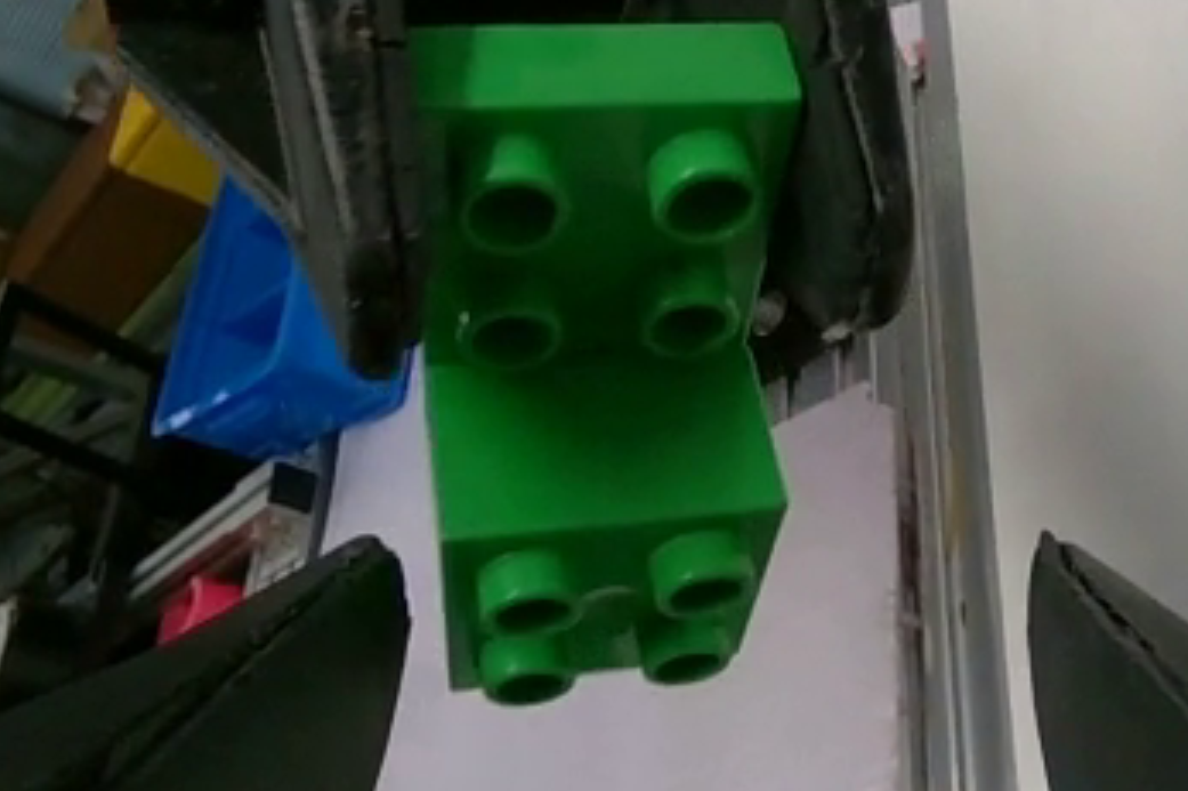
grip width for the square green brick at column 611, row 494:
2.9cm.
